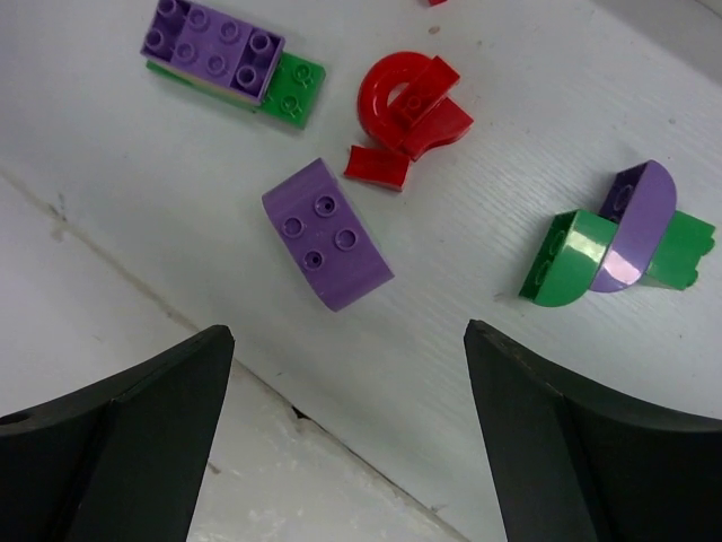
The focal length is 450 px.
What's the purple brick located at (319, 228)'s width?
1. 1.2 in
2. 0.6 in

1

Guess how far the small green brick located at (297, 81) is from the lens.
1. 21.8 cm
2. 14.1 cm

1

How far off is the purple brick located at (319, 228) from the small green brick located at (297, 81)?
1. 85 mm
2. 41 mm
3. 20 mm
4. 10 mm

1

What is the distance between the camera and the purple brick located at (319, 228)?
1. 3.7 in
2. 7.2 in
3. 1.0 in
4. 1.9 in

2

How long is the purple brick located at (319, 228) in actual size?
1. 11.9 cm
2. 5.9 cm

2

